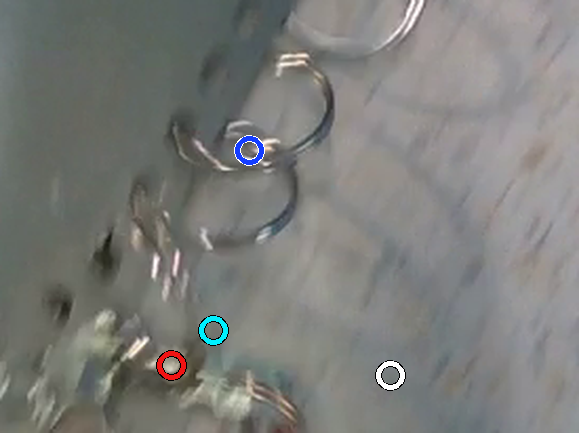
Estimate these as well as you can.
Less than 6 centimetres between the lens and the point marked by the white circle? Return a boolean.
false
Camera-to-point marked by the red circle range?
approximately 12 centimetres
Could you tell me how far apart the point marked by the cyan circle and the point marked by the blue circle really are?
approximately 3 centimetres
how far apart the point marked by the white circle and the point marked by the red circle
approximately 4 centimetres
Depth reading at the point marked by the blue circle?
approximately 12 centimetres
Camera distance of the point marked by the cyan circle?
approximately 12 centimetres
